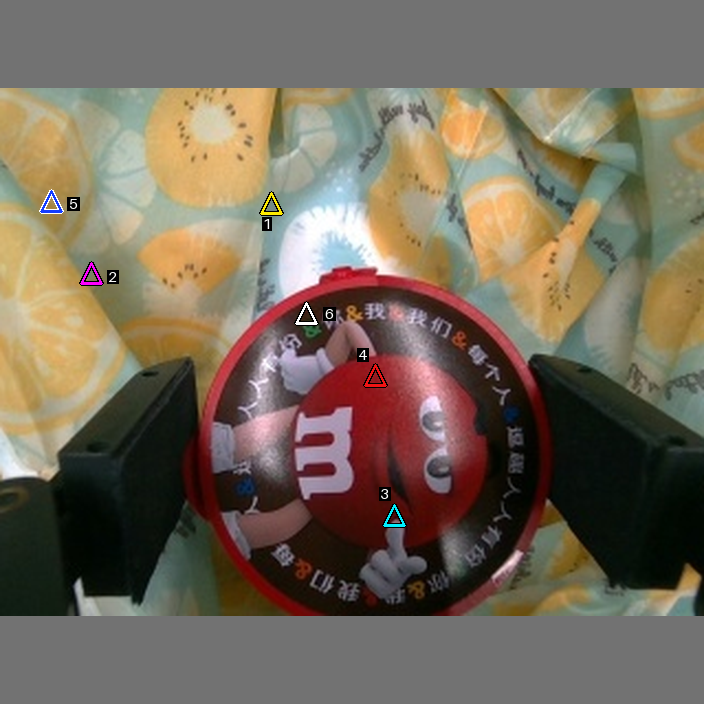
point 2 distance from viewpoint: 13.7 cm
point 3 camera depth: 8.5 cm
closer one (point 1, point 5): Point 5
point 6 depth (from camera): 8.5 cm
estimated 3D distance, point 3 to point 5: 12.3 cm
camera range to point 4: 8.5 cm
